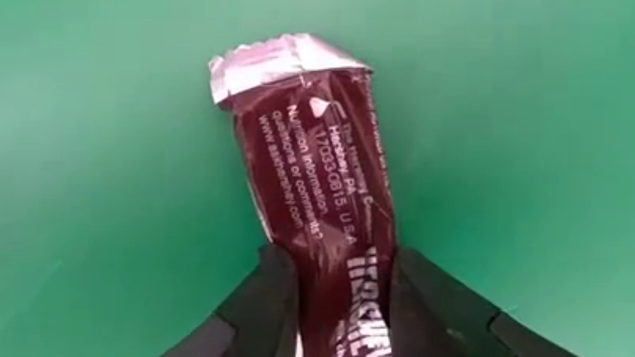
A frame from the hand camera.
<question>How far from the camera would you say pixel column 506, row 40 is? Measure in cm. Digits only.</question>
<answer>10.5</answer>
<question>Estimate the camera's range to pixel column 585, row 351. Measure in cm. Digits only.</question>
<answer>11.4</answer>
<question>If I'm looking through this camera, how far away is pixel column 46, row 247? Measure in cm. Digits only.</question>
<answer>10.4</answer>
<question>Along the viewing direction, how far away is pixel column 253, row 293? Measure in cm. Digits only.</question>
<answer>8.0</answer>
